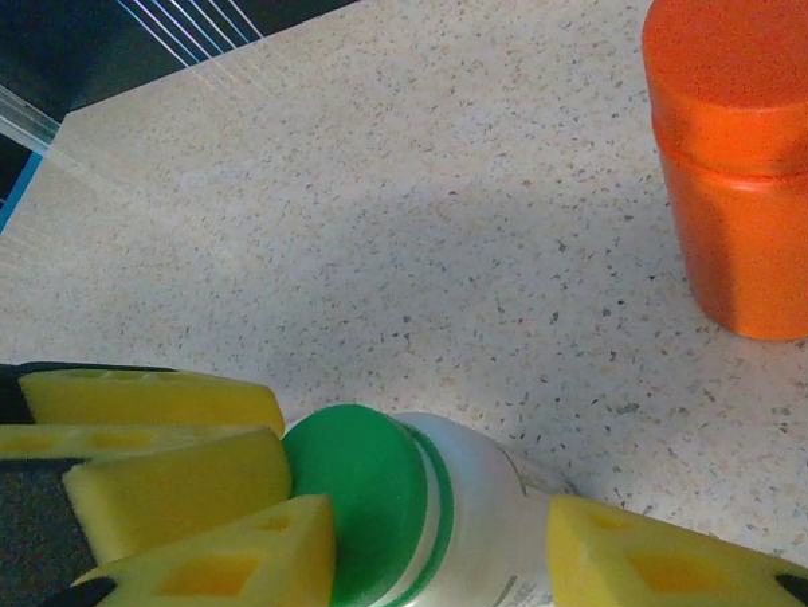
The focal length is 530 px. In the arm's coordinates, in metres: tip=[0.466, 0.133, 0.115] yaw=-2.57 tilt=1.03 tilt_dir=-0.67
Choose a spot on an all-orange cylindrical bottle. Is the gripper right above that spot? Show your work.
All-orange cylindrical bottle: pixel (759, 176)
Going straight down, the gripper lands at: (444, 524)
Gap right in the image ≈ 0.066 m
Gap up in the image ≈ 0.060 m
Image right, in the arm's axes = (cos(yaw), sin(yaw)) = (cos(-2.57), sin(-2.57)) = (-0.841, -0.541)
Image up, in the arm's axes = (-sin(yaw), cos(yaw)) = (0.541, -0.841)
Move = gap right × image right + gap up × image up = 0.066 × (-0.841, -0.541) + 0.060 × (0.541, -0.841) = (-0.023, -0.086) m
Target = tip + move = (0.466, 0.133) + (-0.023, -0.086) = (0.443, 0.047) m
Length of the move = √((-0.023)² + (-0.086)²) = 0.089 m
Lined up (within 0.02 m)? 0.089 ≥ 0.02, so no
